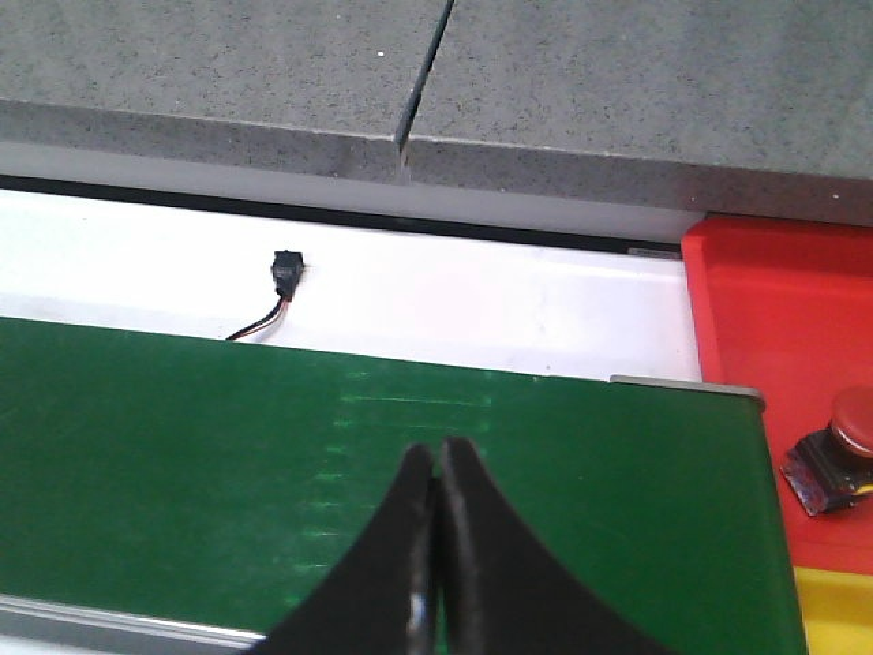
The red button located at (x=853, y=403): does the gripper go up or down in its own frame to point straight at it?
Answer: down
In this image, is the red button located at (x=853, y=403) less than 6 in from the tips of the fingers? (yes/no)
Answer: no
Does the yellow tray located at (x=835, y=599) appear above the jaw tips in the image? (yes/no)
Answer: no
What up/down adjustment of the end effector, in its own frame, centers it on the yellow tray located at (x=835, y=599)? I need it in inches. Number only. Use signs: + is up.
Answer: -7.1
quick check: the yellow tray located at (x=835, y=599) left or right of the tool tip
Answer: right
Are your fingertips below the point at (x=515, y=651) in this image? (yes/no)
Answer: no
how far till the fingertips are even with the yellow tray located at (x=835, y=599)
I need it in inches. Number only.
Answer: 6.6
